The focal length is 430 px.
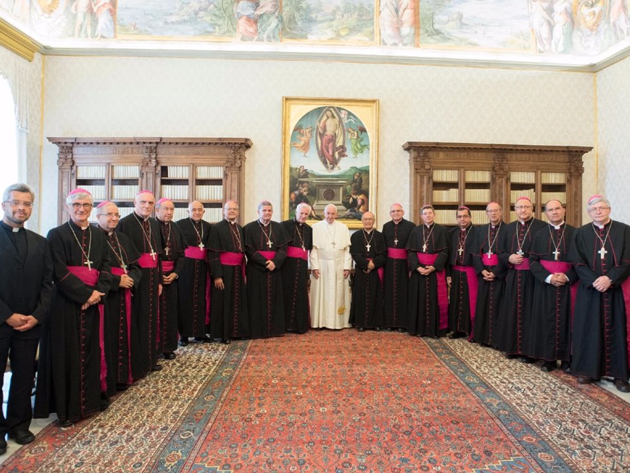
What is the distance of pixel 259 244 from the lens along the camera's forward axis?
6617mm

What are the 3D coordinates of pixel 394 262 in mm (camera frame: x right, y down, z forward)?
(1303, 429, 6984)

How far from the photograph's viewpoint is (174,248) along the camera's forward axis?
225 inches

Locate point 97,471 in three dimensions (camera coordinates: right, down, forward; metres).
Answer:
(-1.41, 1.53, 2.94)

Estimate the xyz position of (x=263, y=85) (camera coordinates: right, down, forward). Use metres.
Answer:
(-0.96, -2.88, 8.35)

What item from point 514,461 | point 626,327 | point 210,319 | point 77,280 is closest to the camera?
point 514,461

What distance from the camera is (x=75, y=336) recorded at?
3644mm

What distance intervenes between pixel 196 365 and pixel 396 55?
6.52 metres

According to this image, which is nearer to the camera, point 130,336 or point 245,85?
point 130,336

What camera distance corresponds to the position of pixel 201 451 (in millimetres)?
3168

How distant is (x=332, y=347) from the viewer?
19.5ft

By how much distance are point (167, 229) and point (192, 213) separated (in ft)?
2.72

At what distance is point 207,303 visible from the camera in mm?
6422

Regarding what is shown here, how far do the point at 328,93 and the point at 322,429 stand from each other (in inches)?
256

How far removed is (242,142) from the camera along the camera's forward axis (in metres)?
7.94

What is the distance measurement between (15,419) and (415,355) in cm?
407

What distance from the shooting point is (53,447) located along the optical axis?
3269mm

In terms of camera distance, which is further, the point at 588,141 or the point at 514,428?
the point at 588,141

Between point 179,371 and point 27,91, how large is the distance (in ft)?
20.3

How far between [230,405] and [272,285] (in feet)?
9.08

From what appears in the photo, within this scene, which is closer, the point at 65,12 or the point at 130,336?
the point at 130,336

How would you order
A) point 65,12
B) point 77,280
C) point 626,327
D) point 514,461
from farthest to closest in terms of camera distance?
point 65,12 → point 626,327 → point 77,280 → point 514,461

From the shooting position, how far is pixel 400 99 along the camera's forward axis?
27.4 feet
